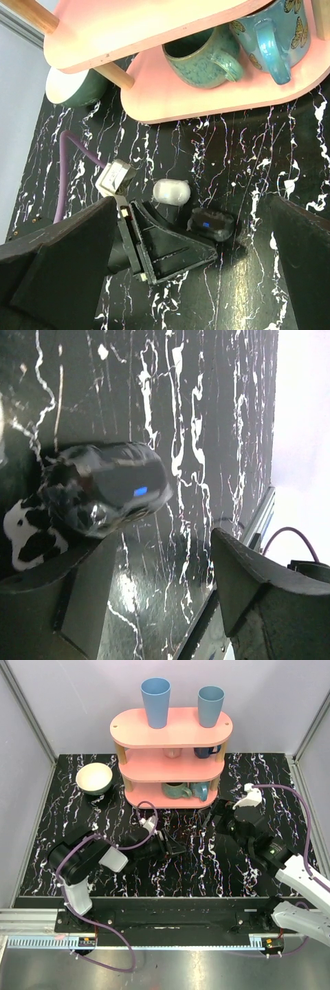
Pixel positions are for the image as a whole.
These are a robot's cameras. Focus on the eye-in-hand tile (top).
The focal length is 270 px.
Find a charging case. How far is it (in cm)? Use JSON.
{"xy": [172, 192], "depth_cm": 42.3}
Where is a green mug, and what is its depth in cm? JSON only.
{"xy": [202, 60], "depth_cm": 35.7}
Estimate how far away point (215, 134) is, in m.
0.440
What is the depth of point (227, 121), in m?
0.434
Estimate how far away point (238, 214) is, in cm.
38.3
